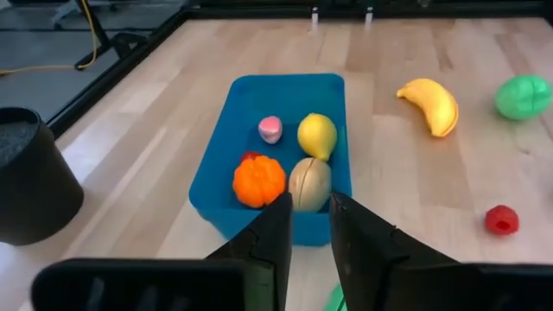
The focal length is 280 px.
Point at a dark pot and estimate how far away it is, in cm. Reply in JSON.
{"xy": [31, 173], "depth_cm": 24.1}
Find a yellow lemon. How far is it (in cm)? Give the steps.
Pixel: (317, 136)
Edges: (298, 128), (336, 143)
Apparent size = sqrt((336 - 298)**2 + (143 - 128)**2) = 41 px
Real size ~ 4.3 cm
Depth = focal length * real size / apparent size = 280 * 4.3 / 41 = 29.4 cm
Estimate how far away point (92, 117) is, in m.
0.424
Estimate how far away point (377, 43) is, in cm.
49.3
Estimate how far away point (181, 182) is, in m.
0.317
